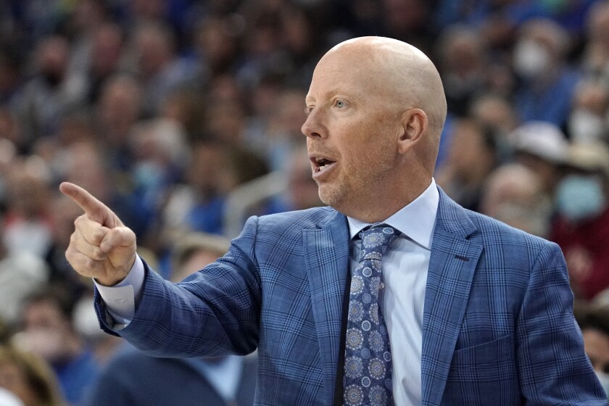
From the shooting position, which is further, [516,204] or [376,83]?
[516,204]

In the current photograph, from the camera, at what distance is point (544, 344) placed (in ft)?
14.2

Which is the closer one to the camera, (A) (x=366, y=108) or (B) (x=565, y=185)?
(A) (x=366, y=108)

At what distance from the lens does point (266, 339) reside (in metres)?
4.56

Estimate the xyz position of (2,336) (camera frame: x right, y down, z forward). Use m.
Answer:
(-1.28, 0.57, 8.52)

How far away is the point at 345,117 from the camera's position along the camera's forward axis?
15.1ft

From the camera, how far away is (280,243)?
15.6ft

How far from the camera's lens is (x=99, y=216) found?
13.2 ft

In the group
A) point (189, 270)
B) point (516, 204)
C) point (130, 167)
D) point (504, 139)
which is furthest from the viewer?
point (130, 167)

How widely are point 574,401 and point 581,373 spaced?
0.09m

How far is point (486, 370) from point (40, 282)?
8.24 metres

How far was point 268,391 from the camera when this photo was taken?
4500 millimetres

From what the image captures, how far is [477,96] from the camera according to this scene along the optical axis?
516 inches

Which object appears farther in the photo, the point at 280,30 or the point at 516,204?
the point at 280,30

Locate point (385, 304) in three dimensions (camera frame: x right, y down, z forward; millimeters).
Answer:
(184, 230, 4559)

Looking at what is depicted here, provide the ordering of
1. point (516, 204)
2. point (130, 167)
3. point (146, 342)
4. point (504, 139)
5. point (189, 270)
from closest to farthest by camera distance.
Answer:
point (146, 342) < point (189, 270) < point (516, 204) < point (504, 139) < point (130, 167)

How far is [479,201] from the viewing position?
10625mm

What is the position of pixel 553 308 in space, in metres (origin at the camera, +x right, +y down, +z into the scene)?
(0.55, 0.23, 4.40)

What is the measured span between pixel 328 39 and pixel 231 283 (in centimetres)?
1229

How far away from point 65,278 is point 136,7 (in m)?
8.49

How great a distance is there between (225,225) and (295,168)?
154cm

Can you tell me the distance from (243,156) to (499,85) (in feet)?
6.11

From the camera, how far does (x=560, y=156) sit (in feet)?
34.8
